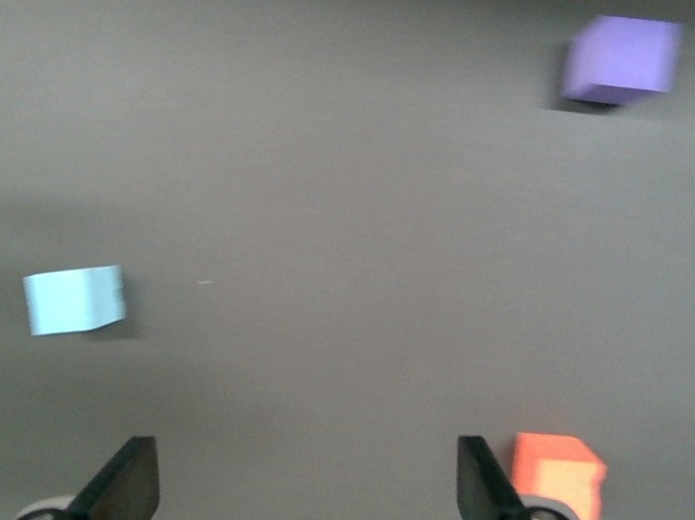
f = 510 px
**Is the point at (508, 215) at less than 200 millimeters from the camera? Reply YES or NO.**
NO.

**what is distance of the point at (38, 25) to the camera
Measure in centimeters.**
Estimated at 52.6 centimeters.

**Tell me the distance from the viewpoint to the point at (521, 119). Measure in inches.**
Its depth is about 20.8 inches.

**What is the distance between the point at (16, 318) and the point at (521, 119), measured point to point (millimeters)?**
Around 584 millimeters.

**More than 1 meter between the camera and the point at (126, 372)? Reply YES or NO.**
NO.

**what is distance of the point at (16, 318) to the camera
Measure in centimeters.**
About 55.2 centimeters from the camera.

